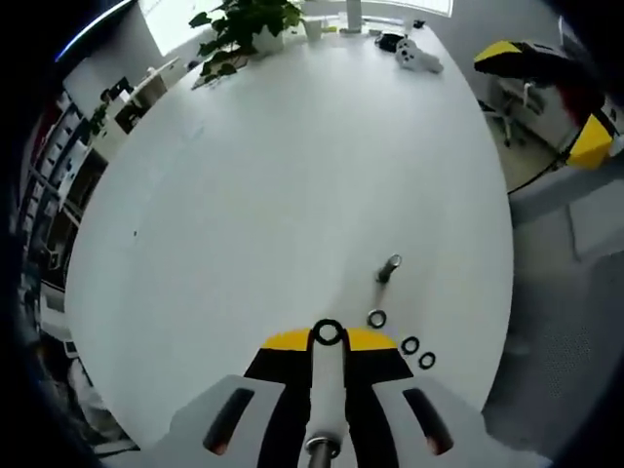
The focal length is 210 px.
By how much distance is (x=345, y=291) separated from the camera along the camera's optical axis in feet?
0.661

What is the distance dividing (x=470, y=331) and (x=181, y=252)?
374 mm

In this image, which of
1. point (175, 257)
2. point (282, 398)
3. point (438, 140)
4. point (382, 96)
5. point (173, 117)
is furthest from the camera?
point (173, 117)

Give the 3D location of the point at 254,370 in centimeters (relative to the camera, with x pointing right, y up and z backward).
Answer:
(-2.8, -5.3, -6.8)

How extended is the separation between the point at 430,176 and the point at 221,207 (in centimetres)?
28.1

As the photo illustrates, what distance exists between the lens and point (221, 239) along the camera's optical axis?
23.7 cm

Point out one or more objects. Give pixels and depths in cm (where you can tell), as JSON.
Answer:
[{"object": "stud", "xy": [388, 269], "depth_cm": 16.6}, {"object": "washer", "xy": [327, 333]}]

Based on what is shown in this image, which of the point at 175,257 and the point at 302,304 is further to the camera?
the point at 175,257

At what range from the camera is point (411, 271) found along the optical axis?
20.0 centimetres

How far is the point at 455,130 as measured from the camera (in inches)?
10.43

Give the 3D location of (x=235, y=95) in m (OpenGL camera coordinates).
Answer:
(-0.214, 0.344, -0.375)

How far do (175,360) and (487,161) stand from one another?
0.541 metres

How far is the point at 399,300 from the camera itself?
19.2cm

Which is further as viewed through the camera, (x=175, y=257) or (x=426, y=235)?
(x=175, y=257)

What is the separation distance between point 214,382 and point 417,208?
0.320 meters

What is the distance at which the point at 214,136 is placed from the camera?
1.046ft

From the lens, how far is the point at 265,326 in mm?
196

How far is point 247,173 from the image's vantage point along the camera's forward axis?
0.269 meters
